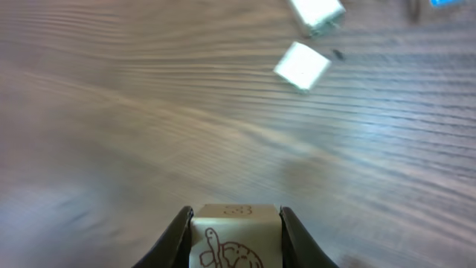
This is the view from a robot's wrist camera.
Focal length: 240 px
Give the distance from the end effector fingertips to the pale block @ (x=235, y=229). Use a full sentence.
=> Distance from the claw tips to the pale block @ (x=235, y=229) is estimated at 1.2 cm.
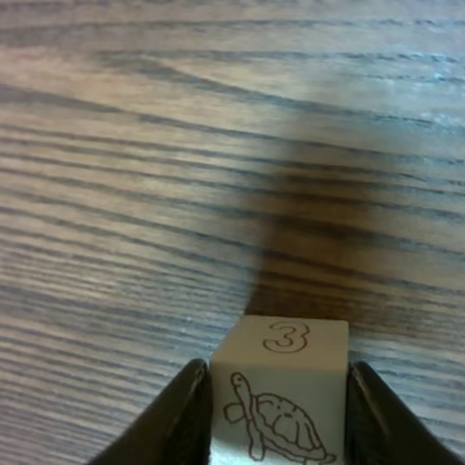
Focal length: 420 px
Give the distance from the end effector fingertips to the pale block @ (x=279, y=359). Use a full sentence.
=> Distance from the claw tips to the pale block @ (x=279, y=359) is estimated at 0.7 cm.
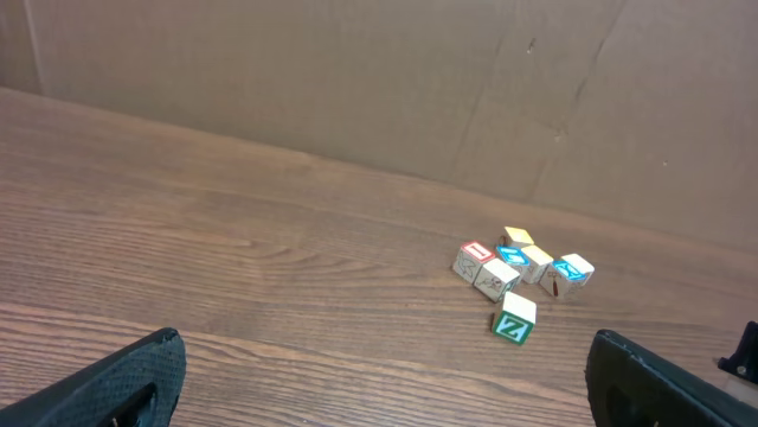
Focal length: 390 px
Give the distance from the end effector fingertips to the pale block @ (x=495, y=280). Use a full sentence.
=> Distance from the claw tips to the pale block @ (x=495, y=280) is estimated at 32.2 cm.
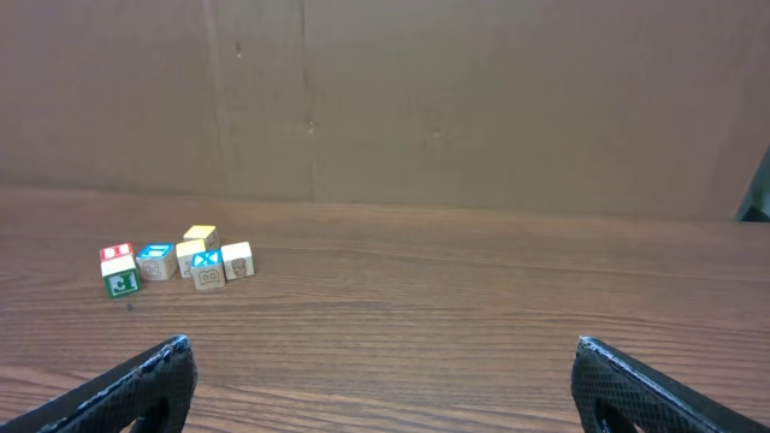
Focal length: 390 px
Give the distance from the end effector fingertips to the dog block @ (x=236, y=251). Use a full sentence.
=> Distance from the claw tips to the dog block @ (x=236, y=251) is estimated at 38.3 cm.
